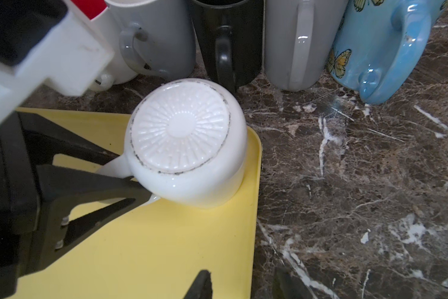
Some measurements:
In which horizontal direction must the blue mug near x=391, y=15 be translated to be centred in the frame? Return JSON. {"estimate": "left"}
In terms of the image's left and right, which way does the handle near x=411, y=16 go to reach the big grey mug near x=303, y=10? Return JSON. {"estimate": "left"}
In the camera image, which side of the gripper is the black mug near x=225, y=9 on: left or right? Return JSON. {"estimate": "left"}
Would advancing the gripper 3 inches along its pointing direction carry the fingertips beyond the point level with the big grey mug near x=303, y=10? Return JSON. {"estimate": false}
Considering only up and down in the image, which one takes the gripper away from the big grey mug near x=303, y=10? Return JSON. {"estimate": "down"}
